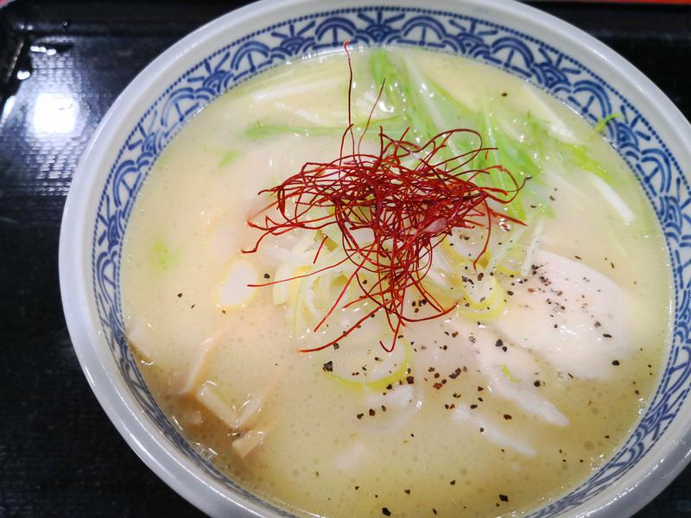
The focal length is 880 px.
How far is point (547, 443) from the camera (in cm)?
24.5
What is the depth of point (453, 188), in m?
0.272
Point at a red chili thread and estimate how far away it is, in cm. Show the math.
Location: (388, 212)
Edge pixels: (243, 251), (510, 173)
Apparent span = sqrt((510 - 243)**2 + (251 - 173)**2) = 278 px
True span ~ 8.5 cm
Depth = focal length * true span / apparent span = 880 * 8.5 / 278 = 26.9 cm
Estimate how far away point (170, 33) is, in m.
0.327
